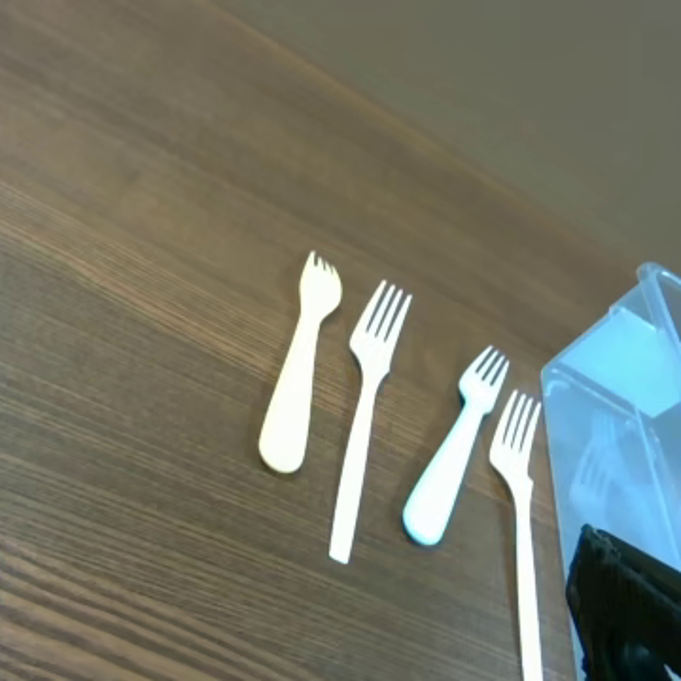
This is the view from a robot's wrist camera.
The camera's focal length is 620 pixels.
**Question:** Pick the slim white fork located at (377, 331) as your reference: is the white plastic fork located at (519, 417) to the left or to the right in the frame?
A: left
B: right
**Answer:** B

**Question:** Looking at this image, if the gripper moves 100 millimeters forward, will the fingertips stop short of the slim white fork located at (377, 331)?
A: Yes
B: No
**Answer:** A

